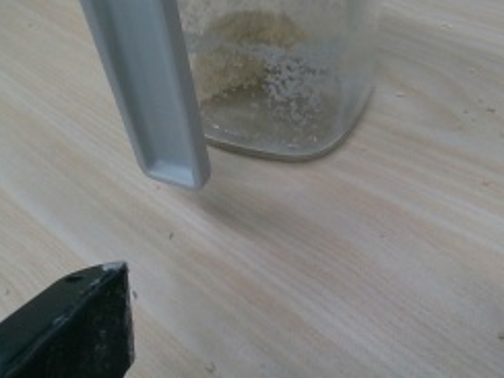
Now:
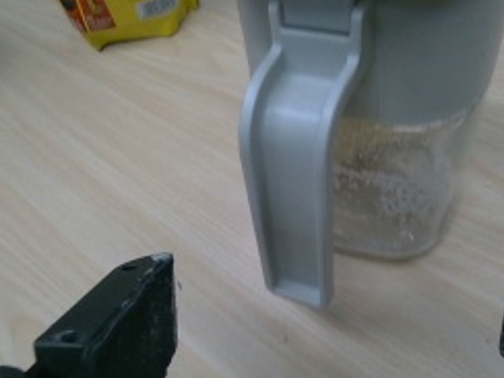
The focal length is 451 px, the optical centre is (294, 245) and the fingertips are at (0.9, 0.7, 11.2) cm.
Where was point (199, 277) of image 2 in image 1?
[87, 179]
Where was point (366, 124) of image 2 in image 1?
out of view
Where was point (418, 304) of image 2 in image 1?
[313, 203]
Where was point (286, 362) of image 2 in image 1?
[167, 257]
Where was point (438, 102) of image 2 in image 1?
out of view
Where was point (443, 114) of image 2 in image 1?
out of view
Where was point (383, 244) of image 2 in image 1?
[278, 141]
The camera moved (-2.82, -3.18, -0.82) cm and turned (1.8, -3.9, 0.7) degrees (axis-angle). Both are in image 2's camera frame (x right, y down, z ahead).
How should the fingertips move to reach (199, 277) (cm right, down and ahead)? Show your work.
Match in image 1: (87, 179)
Lens distortion: small
Without the rotation = (87, 179) rotated by (-1.8, 3.9, -0.7) degrees = (123, 197)
Shift in y = 197 - 277 = -80 px
Pixels from centre = 197 - 245 = -48 px
Depth = (focal length * move down - pixels from centre * move ahead) / shift = (451 * (-3.18) - (-48) * (-0.82)) / (-80) = (-1434.18 - 39.36) / (-80) = -1473.54 / (-80) = 18.4 cm
Right of the camera = (x - centre x) * depth / focal length = (199 - 294) * 18.4 / 451 = -3.9 cm
Down from the camera = (y - centre y) * depth / focal length = (277 - 245) * 18.4 / 451 = 1.3 cm
From the fingertips = (right, down, depth) - fingertips = (-3.9, 1.3, 18.4) - (0.9, 0.7, 11.2) = (-4.8, 0.6, 7.2) cm
Between the fingers? no
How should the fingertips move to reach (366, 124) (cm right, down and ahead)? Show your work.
Match in image 1: out of view, so can't triangulate
Depth by eye: about 12.8 cm
Right of the camera = (x - centre x) * depth / focal length = (366 - 294) * 12.8 / 451 = 2.0 cm
Down from the camera = (y - centre y) * depth / focal length = (124 - 245) * 12.8 / 451 = -3.4 cm
From the fingertips = (right, down, depth) - fingertips = (2.0, -3.4, 12.8) - (0.9, 0.7, 11.2) = (1.1, -4.1, 1.6) cm
Between the fingers? no
